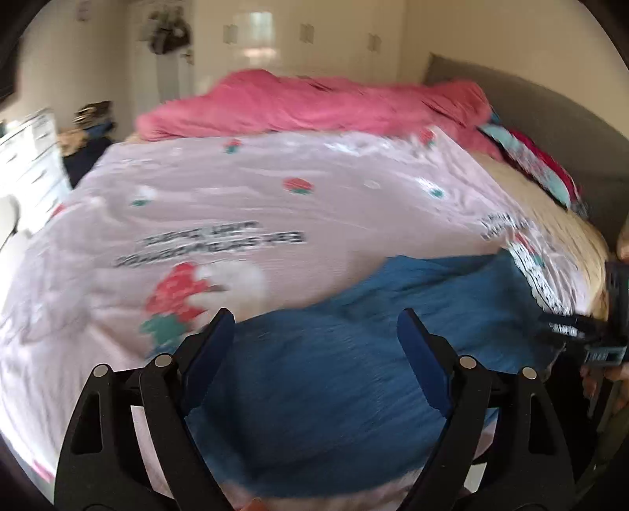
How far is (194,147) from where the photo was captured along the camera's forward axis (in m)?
0.533

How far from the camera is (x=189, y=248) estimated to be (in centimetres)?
29.3

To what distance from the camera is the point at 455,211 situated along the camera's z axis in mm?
433

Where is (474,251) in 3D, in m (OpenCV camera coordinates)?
(0.269, 0.002, 0.342)

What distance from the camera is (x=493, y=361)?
0.619 ft

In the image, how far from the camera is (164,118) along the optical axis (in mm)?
638

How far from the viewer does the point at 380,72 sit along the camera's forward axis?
7.396 feet

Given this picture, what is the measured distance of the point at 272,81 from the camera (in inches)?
48.69

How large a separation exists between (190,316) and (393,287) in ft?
0.725

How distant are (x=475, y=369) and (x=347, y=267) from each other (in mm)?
239

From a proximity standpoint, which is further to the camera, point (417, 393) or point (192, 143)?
point (192, 143)

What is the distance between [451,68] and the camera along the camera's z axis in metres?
1.379

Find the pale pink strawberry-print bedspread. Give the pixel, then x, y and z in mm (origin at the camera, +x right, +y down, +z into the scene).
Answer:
(275, 197), at (-65, -90, 398)

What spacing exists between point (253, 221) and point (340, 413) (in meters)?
0.275

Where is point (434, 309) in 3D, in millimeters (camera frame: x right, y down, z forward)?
(132, 64, 237)

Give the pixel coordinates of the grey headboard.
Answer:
[531, 118]

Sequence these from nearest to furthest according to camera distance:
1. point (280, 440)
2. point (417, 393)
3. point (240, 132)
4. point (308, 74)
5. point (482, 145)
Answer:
point (280, 440) → point (417, 393) → point (240, 132) → point (482, 145) → point (308, 74)

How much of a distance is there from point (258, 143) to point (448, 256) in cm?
50.8

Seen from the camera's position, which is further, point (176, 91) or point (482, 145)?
point (176, 91)
